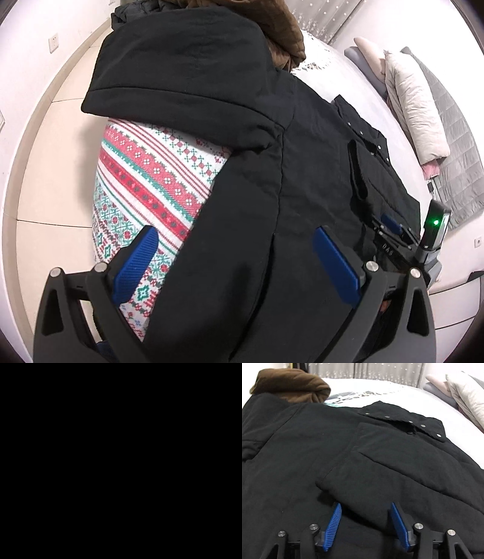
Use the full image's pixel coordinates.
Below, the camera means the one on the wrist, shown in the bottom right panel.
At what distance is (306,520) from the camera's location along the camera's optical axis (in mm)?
94

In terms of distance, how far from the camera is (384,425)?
22.1 cm

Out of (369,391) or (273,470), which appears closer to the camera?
(273,470)

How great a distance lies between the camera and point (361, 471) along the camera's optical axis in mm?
131

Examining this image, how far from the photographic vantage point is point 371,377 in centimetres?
165.2

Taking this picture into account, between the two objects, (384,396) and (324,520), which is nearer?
(324,520)

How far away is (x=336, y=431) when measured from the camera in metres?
0.192

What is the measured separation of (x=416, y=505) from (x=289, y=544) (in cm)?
12.4

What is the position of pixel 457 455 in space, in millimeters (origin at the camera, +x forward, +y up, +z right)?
(191, 19, 204)

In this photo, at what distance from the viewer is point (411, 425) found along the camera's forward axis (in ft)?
0.737

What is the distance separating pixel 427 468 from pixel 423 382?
2549 mm

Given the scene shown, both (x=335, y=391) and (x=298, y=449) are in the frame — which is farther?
(x=335, y=391)

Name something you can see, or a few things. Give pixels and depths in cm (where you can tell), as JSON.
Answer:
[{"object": "snap-button placket", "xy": [405, 417], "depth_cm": 24.8}, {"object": "brown garment", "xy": [291, 386]}, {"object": "jacket", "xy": [291, 464], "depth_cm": 13.7}]

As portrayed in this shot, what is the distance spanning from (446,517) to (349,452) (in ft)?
0.495

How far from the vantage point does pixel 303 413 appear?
22.0 centimetres

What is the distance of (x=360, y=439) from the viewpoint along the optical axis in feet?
0.574

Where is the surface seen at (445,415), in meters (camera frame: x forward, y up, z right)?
(0.440, 0.244, 0.405)

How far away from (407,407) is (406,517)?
405 millimetres
